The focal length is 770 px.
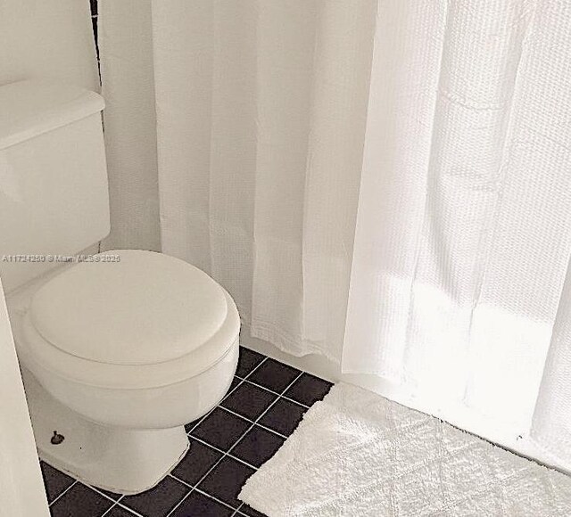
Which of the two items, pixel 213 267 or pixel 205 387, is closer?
pixel 205 387

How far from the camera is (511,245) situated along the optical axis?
1.44m

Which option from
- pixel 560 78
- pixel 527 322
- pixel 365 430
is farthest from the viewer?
pixel 365 430

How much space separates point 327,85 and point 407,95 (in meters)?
0.17

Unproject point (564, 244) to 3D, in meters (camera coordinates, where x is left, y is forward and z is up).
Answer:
(-0.50, 1.37, 0.02)

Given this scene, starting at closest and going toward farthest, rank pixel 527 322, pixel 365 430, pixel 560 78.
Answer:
pixel 560 78, pixel 527 322, pixel 365 430

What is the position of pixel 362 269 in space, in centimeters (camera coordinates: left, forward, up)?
(-16, 162, -2)

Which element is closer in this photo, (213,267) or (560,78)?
(560,78)

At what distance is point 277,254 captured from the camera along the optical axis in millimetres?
1781

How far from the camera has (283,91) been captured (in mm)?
1600

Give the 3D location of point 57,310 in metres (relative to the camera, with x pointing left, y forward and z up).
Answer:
(0.42, 1.41, -0.10)

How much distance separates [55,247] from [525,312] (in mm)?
959

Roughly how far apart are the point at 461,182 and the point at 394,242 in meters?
0.21

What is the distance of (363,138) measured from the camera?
153 centimetres

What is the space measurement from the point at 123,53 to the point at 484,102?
868 mm

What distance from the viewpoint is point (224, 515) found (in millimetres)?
1565

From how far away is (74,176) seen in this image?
159 cm

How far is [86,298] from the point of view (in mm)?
1438

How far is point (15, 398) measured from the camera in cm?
72

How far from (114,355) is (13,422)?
0.60m

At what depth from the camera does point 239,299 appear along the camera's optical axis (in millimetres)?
1927

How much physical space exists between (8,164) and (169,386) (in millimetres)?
526
